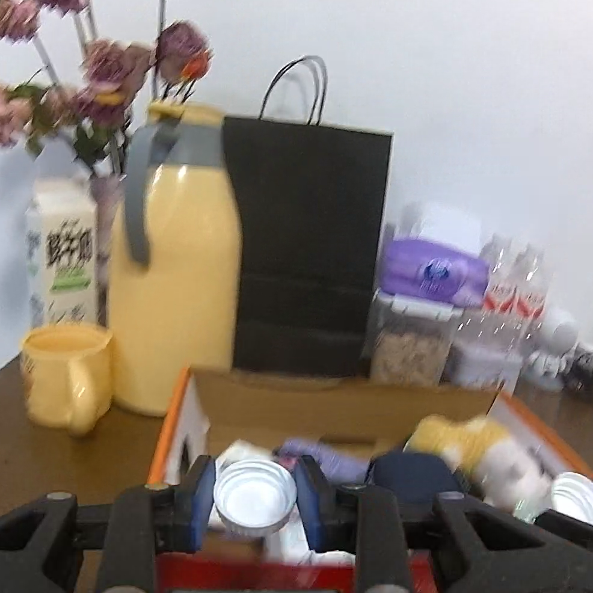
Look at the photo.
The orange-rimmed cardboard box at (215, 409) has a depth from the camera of 0.421 metres.
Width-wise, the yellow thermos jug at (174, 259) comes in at 0.131 metres.
